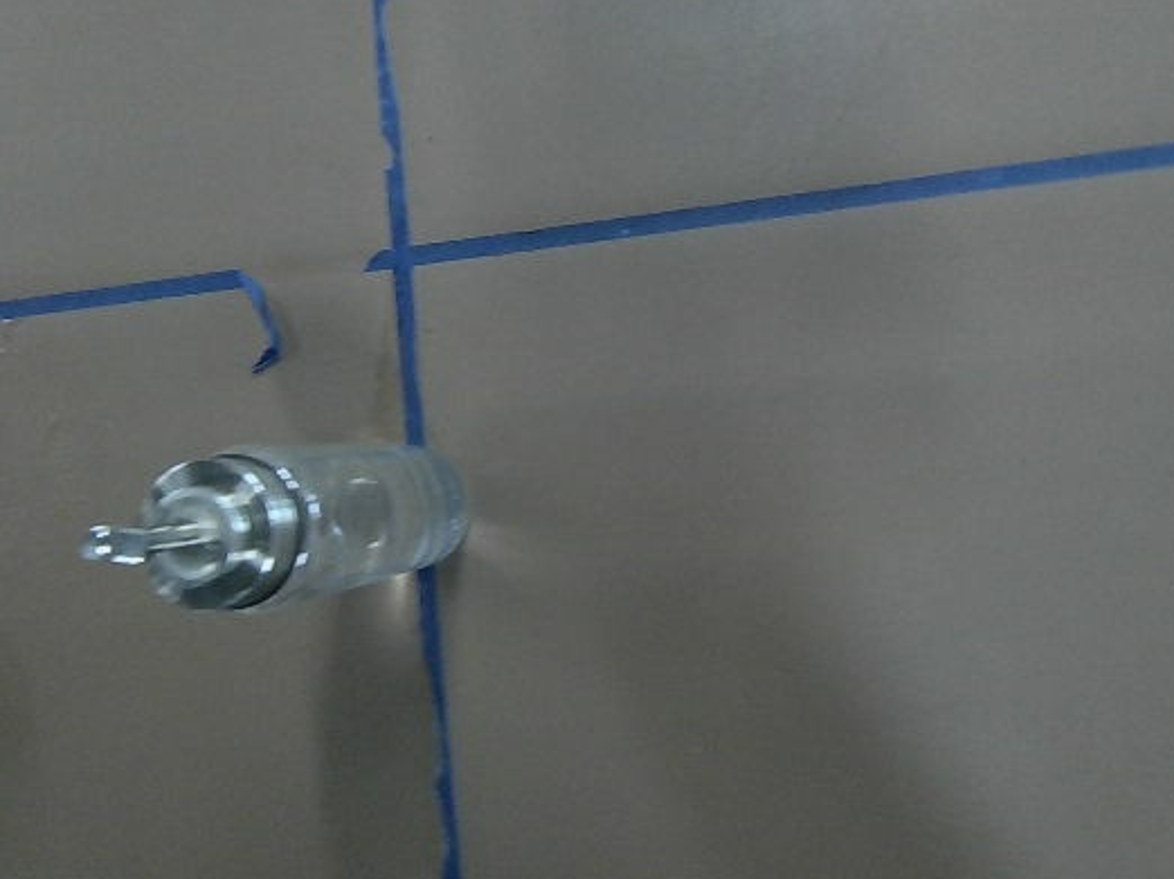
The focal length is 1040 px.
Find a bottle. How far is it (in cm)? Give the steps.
Pixel: (248, 529)
Edge pixels: (254, 445), (290, 601)
Span in the image = √((290 - 254)² + (601 - 445)²) = 160 px
Real span ≈ 5.6 cm
Distance = focal length × real span / span in the image = 1040 × 5.6 / 160 = 36.4 cm
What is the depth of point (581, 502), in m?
0.490
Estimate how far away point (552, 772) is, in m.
0.484
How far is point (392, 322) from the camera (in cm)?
51.3
